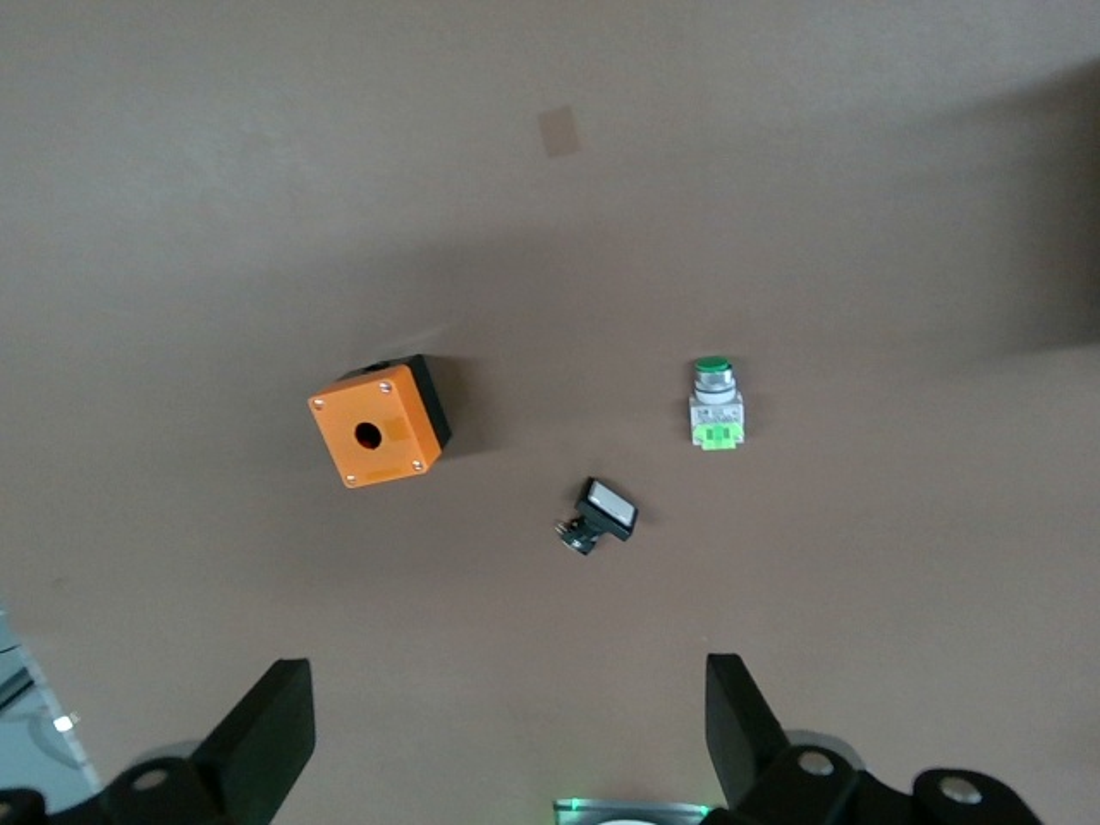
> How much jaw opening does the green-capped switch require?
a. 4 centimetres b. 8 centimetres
a. 4 centimetres
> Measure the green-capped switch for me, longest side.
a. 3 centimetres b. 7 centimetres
b. 7 centimetres
